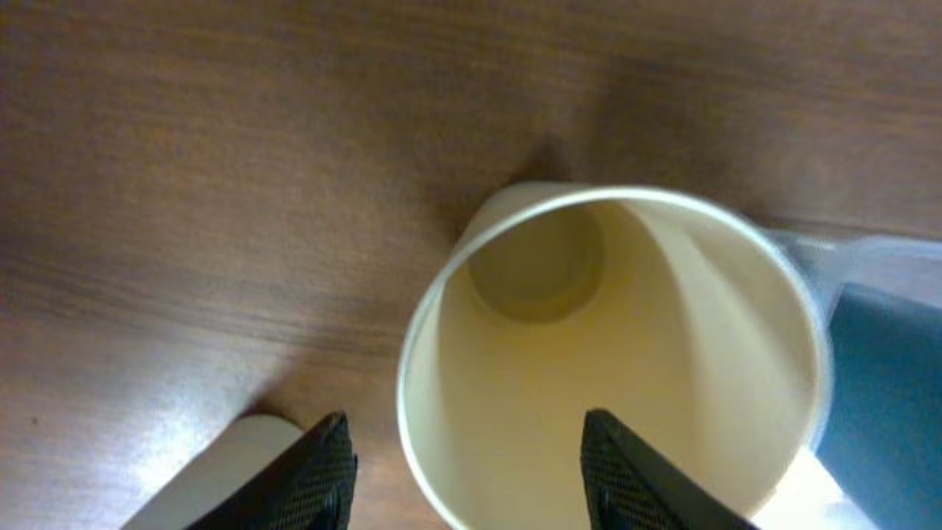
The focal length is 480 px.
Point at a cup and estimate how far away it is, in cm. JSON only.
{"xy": [615, 301], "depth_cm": 22.1}
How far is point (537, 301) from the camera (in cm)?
26.5
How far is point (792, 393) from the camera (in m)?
0.105
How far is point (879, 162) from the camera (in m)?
0.248
